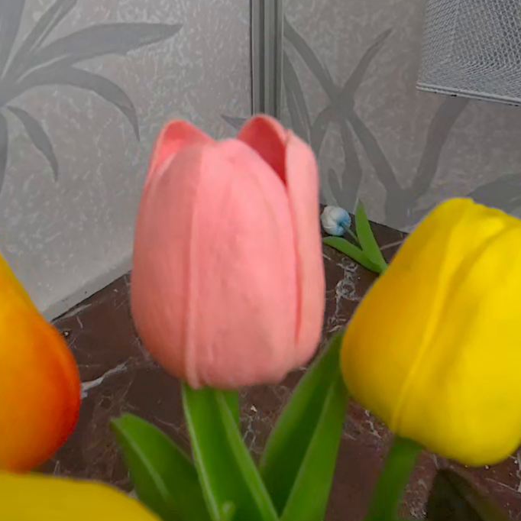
Any idea how wide the flower at (227,286) is?
Options: 10 cm | 3 cm | 6 cm
3 cm
In terms of depth, which comes first from the camera: the green stem at (406,448) or the flower at (227,286)?
Options: the flower | the green stem
the flower
